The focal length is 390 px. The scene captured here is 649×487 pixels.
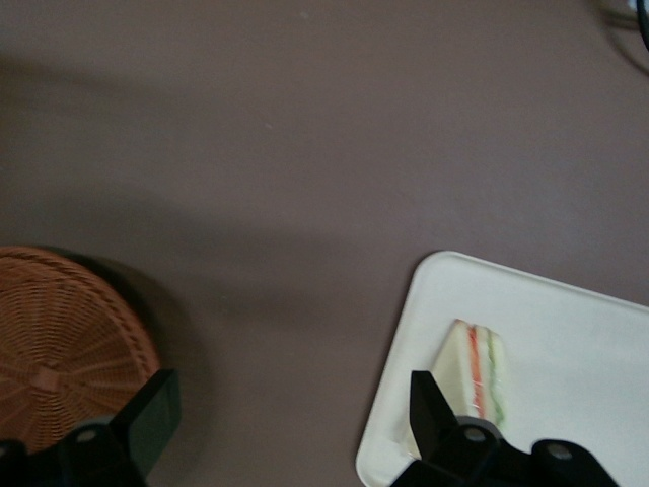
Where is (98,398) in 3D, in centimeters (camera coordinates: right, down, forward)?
(-24.4, 16.0, 41.8)

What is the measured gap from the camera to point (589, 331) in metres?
0.385

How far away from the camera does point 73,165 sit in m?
0.416

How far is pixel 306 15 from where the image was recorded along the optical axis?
0.384m

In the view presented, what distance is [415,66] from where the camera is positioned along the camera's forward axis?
1.244 ft

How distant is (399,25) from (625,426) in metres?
0.454

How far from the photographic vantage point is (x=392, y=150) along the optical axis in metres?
0.388

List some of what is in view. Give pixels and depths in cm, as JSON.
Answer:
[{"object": "tray", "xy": [578, 336], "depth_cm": 38.6}, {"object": "sandwich", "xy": [474, 370], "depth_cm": 39.3}, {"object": "basket", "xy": [61, 340], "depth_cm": 41.2}]

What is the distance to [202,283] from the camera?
16.38 inches

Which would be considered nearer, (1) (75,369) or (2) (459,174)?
(2) (459,174)

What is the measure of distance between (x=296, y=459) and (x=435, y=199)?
31.3 cm

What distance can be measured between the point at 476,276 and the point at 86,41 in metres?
0.464

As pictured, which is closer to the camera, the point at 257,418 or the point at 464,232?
the point at 464,232

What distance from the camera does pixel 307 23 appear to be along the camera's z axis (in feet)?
1.260

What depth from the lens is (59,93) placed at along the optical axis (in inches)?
16.16

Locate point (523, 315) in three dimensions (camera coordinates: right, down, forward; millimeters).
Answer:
(195, 66, 389)

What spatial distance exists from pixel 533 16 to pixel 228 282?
39.3 centimetres
